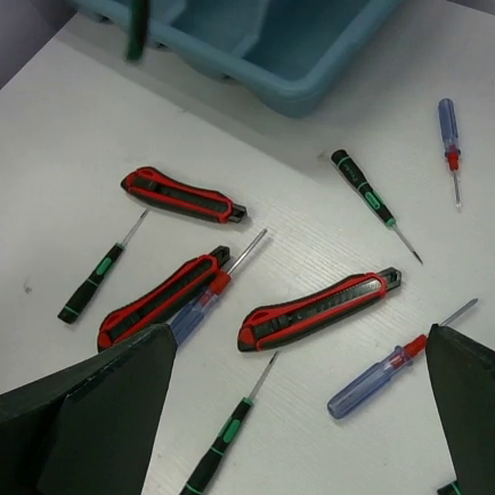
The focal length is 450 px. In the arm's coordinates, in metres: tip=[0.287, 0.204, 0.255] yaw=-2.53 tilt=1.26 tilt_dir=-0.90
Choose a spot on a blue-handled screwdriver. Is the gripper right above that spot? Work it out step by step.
Blue-handled screwdriver: pixel (381, 370)
Going straight down, the gripper lands at: (355, 411)
Gap right in the picture: about 0.024 m
Gap up in the picture: about 0.032 m
Picture right, in the arm's axes = (cos(yaw), sin(yaw)) = (cos(-2.53), sin(-2.53)) = (-0.819, -0.574)
Picture up, in the arm's axes = (-sin(yaw), cos(yaw)) = (0.574, -0.819)
Move = gap right * picture right + gap up * picture up = 0.024 * (-0.819, -0.574) + 0.032 * (0.574, -0.819) = (-0.001, -0.040) m
New position = tip + move = (0.287, 0.204) + (-0.001, -0.040) = (0.286, 0.164) m
Distance to move = sqrt((-0.001)^2 + (-0.040)^2) = 0.040 m
Lined up (within 0.02 m)? 0.040 >= 0.02, so no
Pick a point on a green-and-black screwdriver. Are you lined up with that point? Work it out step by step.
Green-and-black screwdriver: pixel (222, 438)
Going straight down, the gripper lands at: (355, 411)
Gap right in the picture: about -0.112 m
Gap up in the picture: about -0.020 m
Picture right, in the arm's axes = (cos(yaw), sin(yaw)) = (cos(-2.53), sin(-2.53)) = (-0.819, -0.574)
Picture up, in the arm's axes = (-sin(yaw), cos(yaw)) = (0.574, -0.819)
Move = gap right * picture right + gap up * picture up = -0.112 * (-0.819, -0.574) + (-0.020) * (0.574, -0.819) = (0.080, 0.081) m
New position = tip + move = (0.287, 0.204) + (0.080, 0.081) = (0.367, 0.285) m
Distance to move = sqrt(0.080^2 + 0.081^2) = 0.114 m
Lined up (within 0.02 m)? 0.114 >= 0.02, so no
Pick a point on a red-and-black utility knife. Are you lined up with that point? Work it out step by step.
Red-and-black utility knife: pixel (318, 311)
Going straight down, the gripper lands at: (355, 411)
Gap right in the picture: about -0.028 m
Gap up in the picture: about 0.086 m
Picture right, in the arm's axes = (cos(yaw), sin(yaw)) = (cos(-2.53), sin(-2.53)) = (-0.819, -0.574)
Picture up, in the arm's axes = (-sin(yaw), cos(yaw)) = (0.574, -0.819)
Move = gap right * picture right + gap up * picture up = -0.028 * (-0.819, -0.574) + 0.086 * (0.574, -0.819) = (0.072, -0.054) m
New position = tip + move = (0.287, 0.204) + (0.072, -0.054) = (0.359, 0.150) m
Distance to move = sqrt(0.072^2 + (-0.054)^2) = 0.090 m
Lined up (within 0.02 m)? 0.090 >= 0.02, so no
